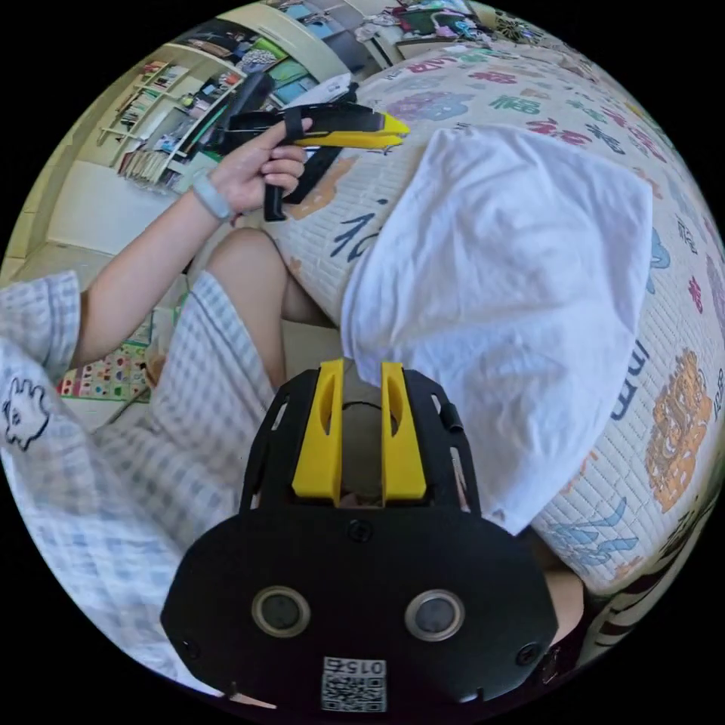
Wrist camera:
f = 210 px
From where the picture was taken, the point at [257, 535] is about 0.041 m away.
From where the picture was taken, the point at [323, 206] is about 0.306 m away.
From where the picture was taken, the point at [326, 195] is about 0.310 m away.
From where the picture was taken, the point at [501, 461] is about 0.182 m away.
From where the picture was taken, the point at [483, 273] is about 0.182 m away.
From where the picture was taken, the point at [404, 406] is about 0.088 m away.
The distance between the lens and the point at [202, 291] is 0.265 m.
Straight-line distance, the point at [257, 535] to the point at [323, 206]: 0.424 m.
